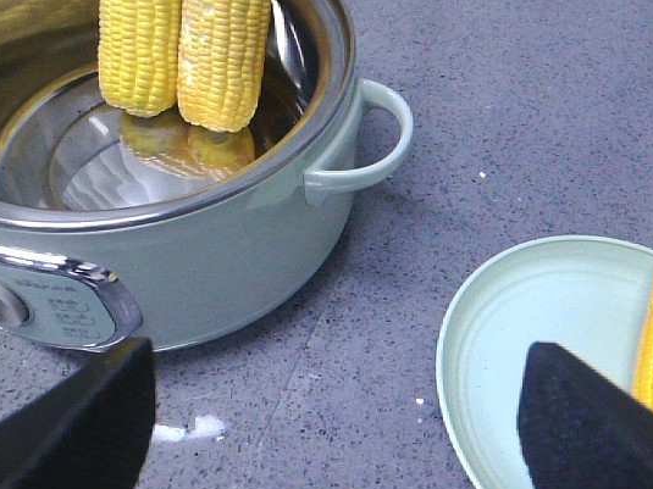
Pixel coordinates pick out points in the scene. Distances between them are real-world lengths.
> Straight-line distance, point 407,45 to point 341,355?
0.299 m
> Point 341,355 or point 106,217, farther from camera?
point 341,355
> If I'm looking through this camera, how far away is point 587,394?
0.096 m
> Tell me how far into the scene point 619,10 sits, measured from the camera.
0.561 m
